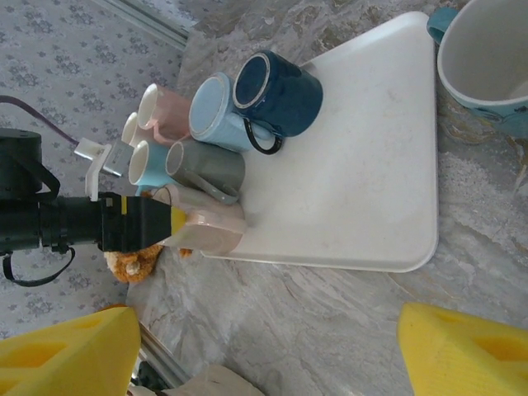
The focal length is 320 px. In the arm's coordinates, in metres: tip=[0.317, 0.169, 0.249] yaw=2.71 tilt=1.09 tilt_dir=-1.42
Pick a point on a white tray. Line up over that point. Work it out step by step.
White tray: pixel (345, 198)
Going straight down, the gripper lands at: (492, 321)
Offset right in the picture ≈ -0.108 m
Offset up in the picture ≈ 0.133 m
Picture right, in the arm's axes = (cos(yaw), sin(yaw)) = (cos(2.71), sin(2.71)) = (-0.908, 0.418)
Picture up, in the arm's axes = (-sin(yaw), cos(yaw)) = (-0.418, -0.908)
Move = offset right * picture right + offset up * picture up = -0.108 * (-0.908, 0.418) + 0.133 * (-0.418, -0.908) = (0.042, -0.166) m
New position = tip + move = (0.317, 0.169) + (0.042, -0.166) = (0.359, 0.003) m
Length of the move = sqrt(0.042^2 + (-0.166)^2) = 0.171 m
Lined up before the move (within 0.02 m)? 0.171 >= 0.02, so no
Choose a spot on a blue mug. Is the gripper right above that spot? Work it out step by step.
Blue mug: pixel (277, 96)
Going straight down, the gripper lands at: (492, 321)
Offset right in the picture ≈ -0.136 m
Offset up in the picture ≈ 0.251 m
Picture right, in the arm's axes = (cos(yaw), sin(yaw)) = (cos(2.71), sin(2.71)) = (-0.908, 0.418)
Picture up, in the arm's axes = (-sin(yaw), cos(yaw)) = (-0.418, -0.908)
Move = offset right * picture right + offset up * picture up = -0.136 * (-0.908, 0.418) + 0.251 * (-0.418, -0.908) = (0.019, -0.285) m
New position = tip + move = (0.317, 0.169) + (0.019, -0.285) = (0.336, -0.116) m
Length of the move = sqrt(0.019^2 + (-0.285)^2) = 0.286 m
Lined up (within 0.02 m)? 0.286 >= 0.02, so no
